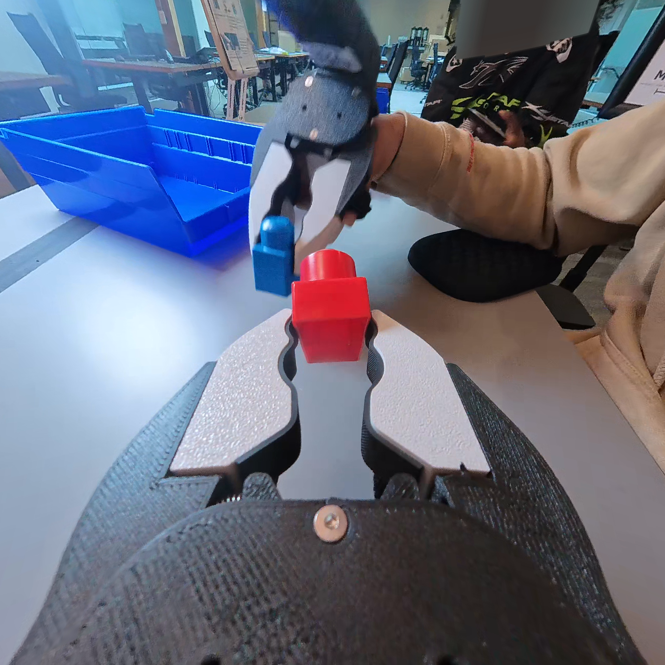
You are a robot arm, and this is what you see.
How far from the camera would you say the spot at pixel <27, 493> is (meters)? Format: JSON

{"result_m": 0.159}

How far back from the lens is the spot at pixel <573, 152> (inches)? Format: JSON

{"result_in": 11.3}

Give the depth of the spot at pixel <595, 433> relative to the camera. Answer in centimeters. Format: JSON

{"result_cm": 20.2}

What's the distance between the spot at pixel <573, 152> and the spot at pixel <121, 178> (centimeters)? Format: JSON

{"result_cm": 46.4}

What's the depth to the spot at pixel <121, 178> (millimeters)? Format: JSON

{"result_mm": 285}

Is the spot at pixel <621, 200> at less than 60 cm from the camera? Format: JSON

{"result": true}

